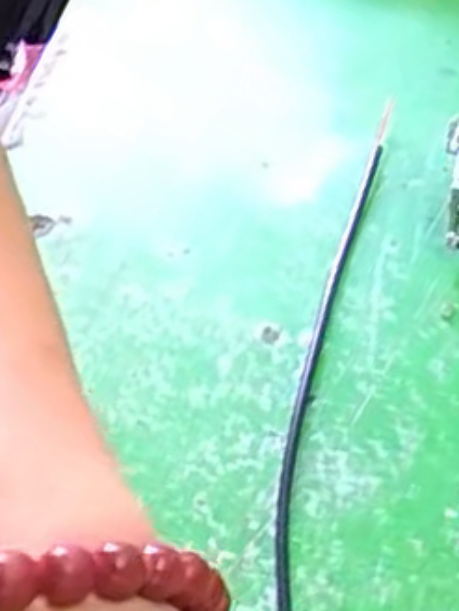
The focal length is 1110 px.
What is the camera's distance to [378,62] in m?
0.36

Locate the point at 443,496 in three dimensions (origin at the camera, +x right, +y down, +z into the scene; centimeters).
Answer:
(4.7, 4.2, 23.8)

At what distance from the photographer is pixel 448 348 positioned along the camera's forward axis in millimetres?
269

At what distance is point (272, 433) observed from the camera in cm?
25.6

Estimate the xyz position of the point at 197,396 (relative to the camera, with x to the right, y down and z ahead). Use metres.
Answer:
(-0.007, 0.022, 0.267)

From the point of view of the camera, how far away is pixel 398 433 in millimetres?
251

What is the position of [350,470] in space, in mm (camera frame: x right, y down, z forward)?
(27, 37, 245)

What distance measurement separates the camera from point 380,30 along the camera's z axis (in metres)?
0.38

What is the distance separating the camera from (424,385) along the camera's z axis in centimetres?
26.2

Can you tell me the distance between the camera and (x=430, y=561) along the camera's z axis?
22.7 centimetres

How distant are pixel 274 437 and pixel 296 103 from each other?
0.14m

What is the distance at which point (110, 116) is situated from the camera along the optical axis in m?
0.37

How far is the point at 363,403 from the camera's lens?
25.9 cm
